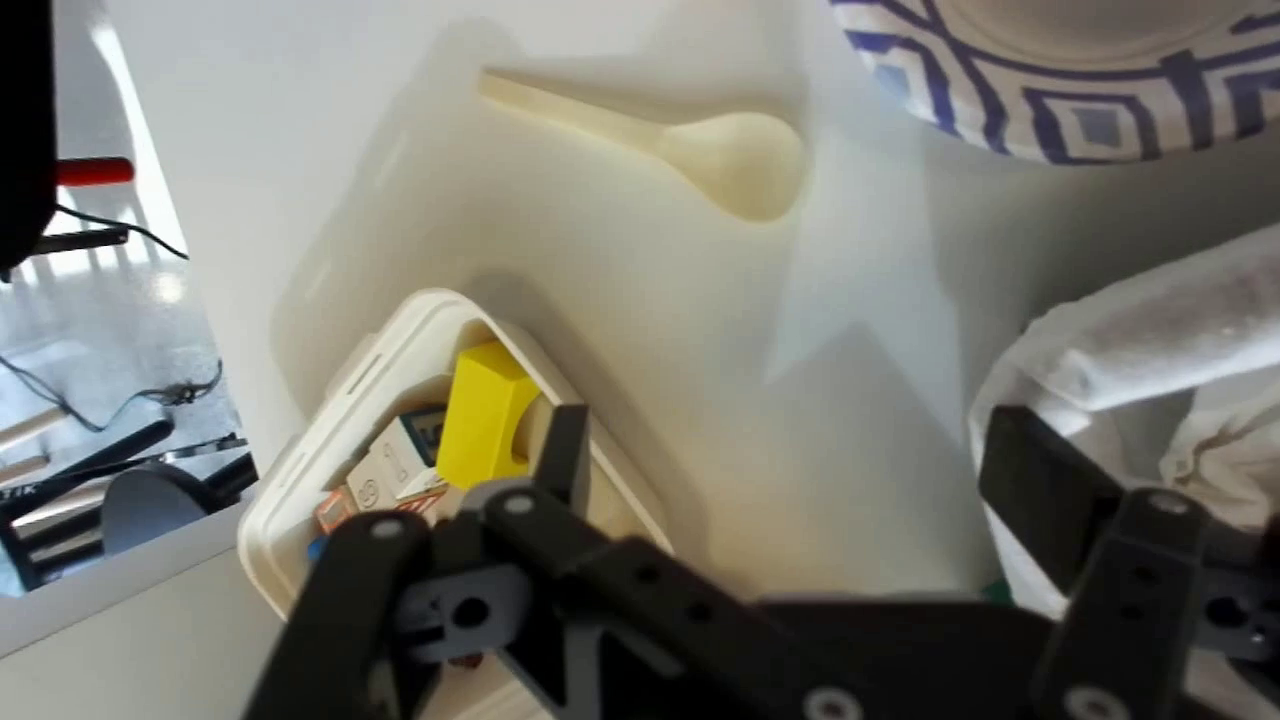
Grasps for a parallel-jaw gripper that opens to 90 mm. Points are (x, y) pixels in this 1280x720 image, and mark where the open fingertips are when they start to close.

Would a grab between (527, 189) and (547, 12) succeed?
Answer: No

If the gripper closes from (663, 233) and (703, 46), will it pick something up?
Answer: Yes

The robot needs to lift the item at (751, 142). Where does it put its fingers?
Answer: [[664, 196], [690, 81]]

